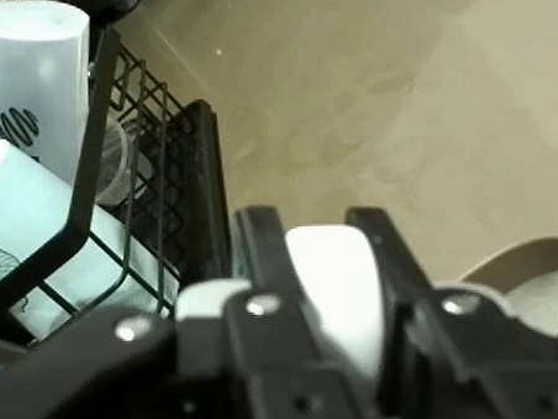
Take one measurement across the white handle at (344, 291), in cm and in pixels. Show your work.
Physical span ≈ 2.8 cm
Edges: (321, 225), (377, 380)
Span in pixels = sqrt((377 - 321)^2 + (380 - 225)^2) = 165 px
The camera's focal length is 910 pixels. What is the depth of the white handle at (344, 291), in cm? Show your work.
Depth = focal length * physical span / span in pixels = 910 * 2.8 / 165 = 15.4 cm
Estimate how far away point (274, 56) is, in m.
0.776
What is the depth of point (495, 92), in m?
0.483
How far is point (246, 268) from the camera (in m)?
0.150
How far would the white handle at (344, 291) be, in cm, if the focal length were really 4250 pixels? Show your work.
Depth = focal length * physical span / span in pixels = 4250 * 2.8 / 165 = 72.1 cm
